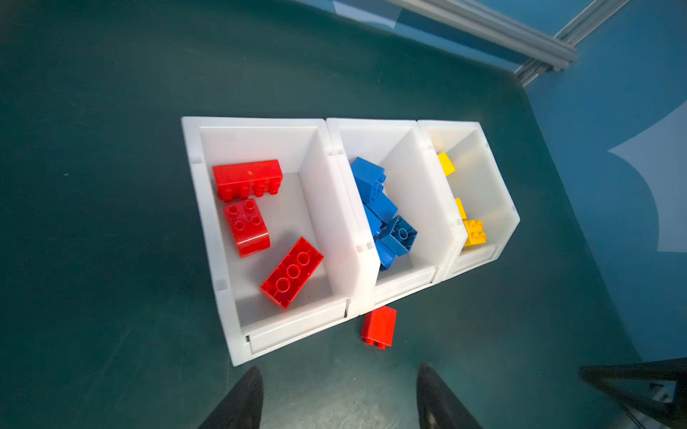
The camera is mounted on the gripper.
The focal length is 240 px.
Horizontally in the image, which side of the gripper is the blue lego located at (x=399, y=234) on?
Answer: Right
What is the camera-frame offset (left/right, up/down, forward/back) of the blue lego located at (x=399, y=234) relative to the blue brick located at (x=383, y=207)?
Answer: Right 1.4 centimetres; down 3.1 centimetres; back 2.6 centimetres
